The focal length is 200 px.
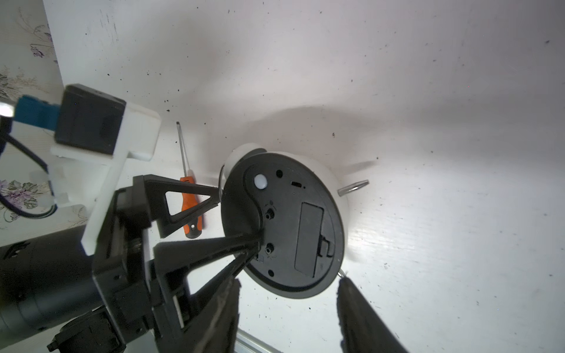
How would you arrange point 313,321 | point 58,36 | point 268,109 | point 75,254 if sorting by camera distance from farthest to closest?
point 58,36, point 313,321, point 268,109, point 75,254

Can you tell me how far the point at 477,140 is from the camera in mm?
134

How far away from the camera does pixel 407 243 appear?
167 mm

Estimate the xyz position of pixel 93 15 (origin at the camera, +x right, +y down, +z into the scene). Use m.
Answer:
(-0.338, -0.263, 0.348)

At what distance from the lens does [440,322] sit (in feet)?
0.542

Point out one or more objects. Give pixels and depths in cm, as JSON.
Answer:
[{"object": "battery cover", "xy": [308, 240], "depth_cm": 15.0}]

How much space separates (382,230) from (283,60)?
173 millimetres

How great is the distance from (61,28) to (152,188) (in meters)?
0.508

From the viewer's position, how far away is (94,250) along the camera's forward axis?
0.125 meters

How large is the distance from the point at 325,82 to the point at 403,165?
93 millimetres

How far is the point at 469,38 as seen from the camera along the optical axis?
0.127 m

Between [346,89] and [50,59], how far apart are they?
0.748 m

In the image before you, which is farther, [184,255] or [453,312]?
[453,312]

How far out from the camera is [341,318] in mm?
74

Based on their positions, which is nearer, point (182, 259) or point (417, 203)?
point (182, 259)

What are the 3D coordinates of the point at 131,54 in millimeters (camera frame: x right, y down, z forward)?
(-243, -179, 313)

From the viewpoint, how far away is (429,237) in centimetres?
15.8

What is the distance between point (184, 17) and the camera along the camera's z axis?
24.3cm
